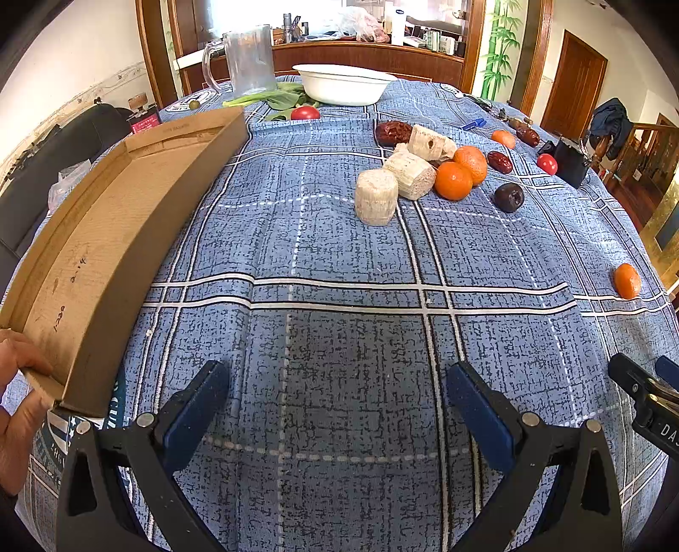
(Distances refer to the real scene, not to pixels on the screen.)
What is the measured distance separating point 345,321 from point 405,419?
0.179 feet

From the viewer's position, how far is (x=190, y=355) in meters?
0.114

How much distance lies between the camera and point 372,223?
0.162 m

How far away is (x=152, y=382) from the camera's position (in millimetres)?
103

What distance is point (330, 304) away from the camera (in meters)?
0.132

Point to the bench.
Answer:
(63,152)

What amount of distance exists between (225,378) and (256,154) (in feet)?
0.673

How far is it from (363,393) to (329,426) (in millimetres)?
21

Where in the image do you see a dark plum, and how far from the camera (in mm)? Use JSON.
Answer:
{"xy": [509, 197], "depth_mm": 168}

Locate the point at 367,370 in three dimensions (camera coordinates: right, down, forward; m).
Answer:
(0.013, 0.038, 0.113)

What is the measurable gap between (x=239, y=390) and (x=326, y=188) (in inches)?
5.83

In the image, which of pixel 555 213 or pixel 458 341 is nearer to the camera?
pixel 458 341

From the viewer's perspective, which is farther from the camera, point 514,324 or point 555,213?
point 555,213

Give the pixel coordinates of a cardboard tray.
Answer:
(106, 237)

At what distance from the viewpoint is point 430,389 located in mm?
106

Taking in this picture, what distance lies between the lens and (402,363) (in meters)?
0.114

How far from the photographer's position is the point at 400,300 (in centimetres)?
13.3

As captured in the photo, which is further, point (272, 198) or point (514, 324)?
point (272, 198)

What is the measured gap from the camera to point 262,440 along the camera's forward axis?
93 mm

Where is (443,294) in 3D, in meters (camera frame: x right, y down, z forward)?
(0.058, 0.004, 0.135)
